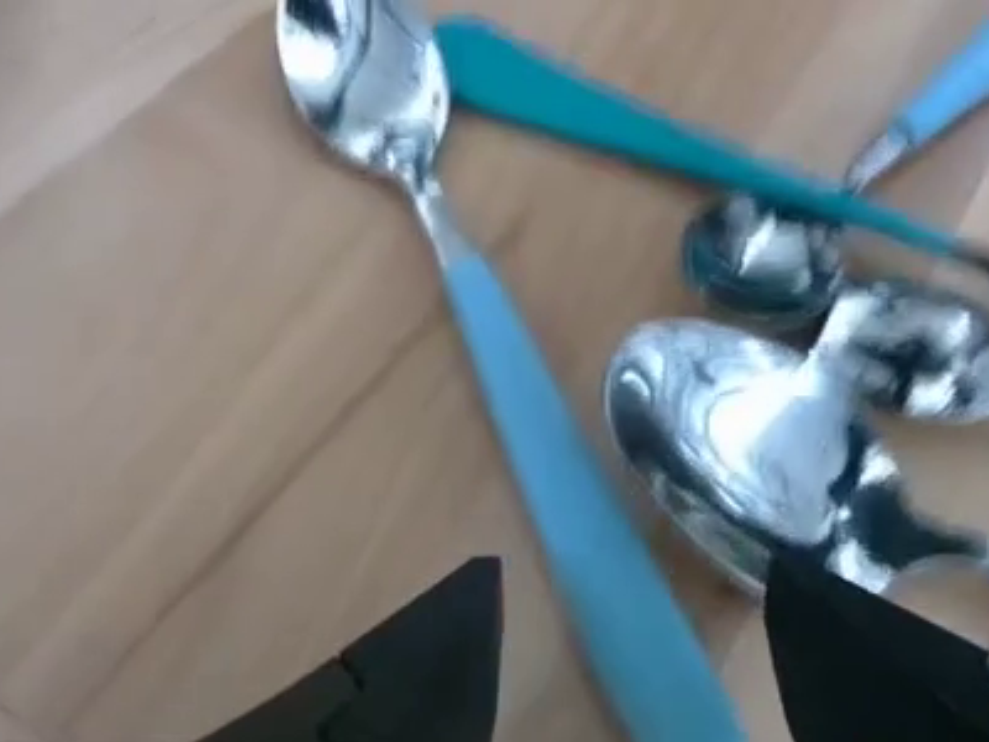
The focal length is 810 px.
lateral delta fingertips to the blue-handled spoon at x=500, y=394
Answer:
About 20 millimetres left.
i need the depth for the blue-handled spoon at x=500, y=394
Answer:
133 millimetres from the camera.
